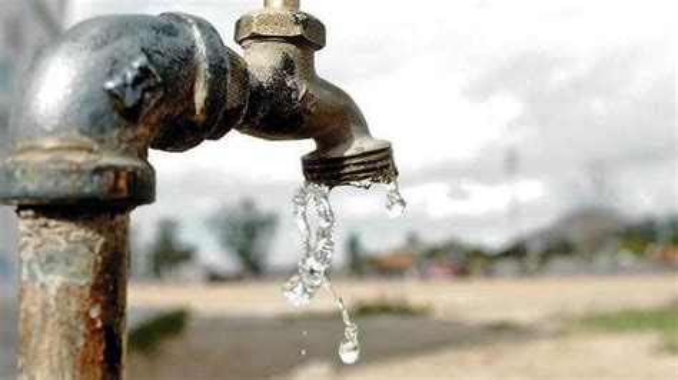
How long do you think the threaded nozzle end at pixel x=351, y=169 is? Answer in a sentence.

A ruler laid along the threaded nozzle end at pixel x=351, y=169 would read about 0.027 m.

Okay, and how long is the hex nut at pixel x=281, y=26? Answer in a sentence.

The estimated length of the hex nut at pixel x=281, y=26 is 0.025 m.

